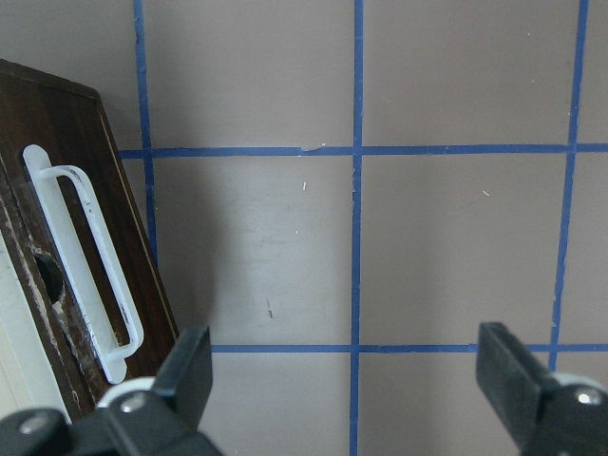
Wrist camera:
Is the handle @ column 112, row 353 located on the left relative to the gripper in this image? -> yes
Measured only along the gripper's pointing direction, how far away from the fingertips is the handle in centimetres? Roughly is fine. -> 18
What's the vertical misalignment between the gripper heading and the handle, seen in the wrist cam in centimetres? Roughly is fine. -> down: 11
